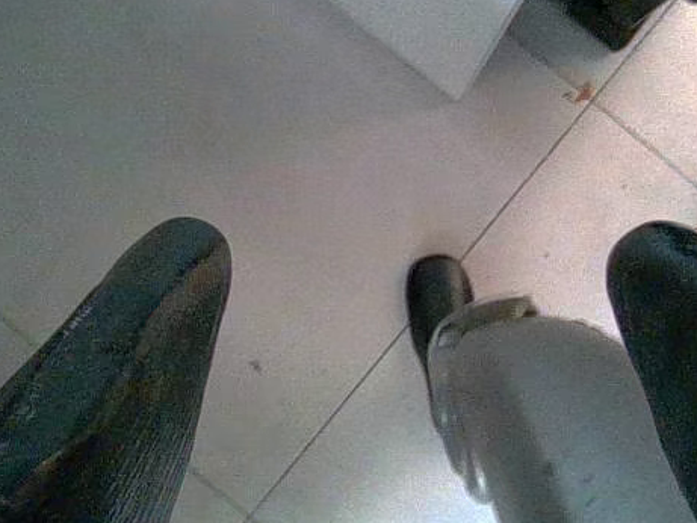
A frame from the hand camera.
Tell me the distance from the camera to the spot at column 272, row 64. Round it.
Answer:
62 cm
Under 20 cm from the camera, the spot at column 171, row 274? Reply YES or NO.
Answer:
YES
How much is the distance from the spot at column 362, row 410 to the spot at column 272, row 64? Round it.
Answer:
36 cm
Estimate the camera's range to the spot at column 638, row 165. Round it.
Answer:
59 cm
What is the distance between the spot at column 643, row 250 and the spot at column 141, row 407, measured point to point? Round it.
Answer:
7 cm
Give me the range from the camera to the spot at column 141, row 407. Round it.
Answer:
7 cm
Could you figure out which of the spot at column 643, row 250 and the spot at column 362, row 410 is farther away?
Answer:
The spot at column 362, row 410
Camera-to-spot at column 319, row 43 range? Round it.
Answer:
61 cm
